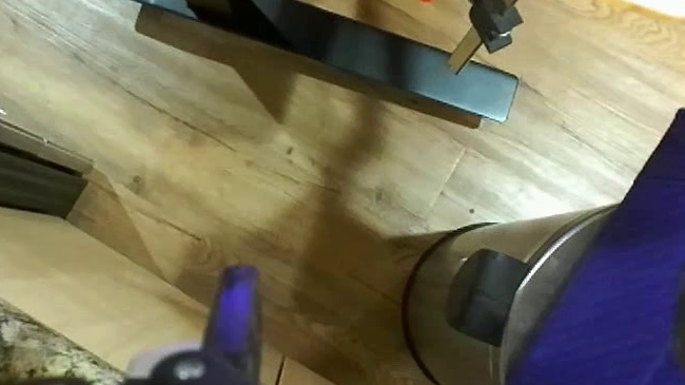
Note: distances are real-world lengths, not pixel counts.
Next, the distance between the spot at pixel [44, 29] and the spot at pixel [18, 112].
Answer: Approx. 0.15 meters
Next, the distance between the spot at pixel [239, 164] and the spot at pixel [506, 351].
Answer: Approx. 0.75 meters
Next, the distance between the spot at pixel [379, 59] and the spot at pixel [435, 253].
Answer: Approx. 0.32 meters
What's the range from the camera to the spot at pixel [435, 253]?
Answer: Approx. 1.24 meters
Is the spot at pixel [379, 59] at a shallower depth than the spot at pixel [506, 351]? True or false?
Answer: False
0.8 meters — is the spot at pixel [494, 63] closer than that to the camera? True or false?
Answer: False
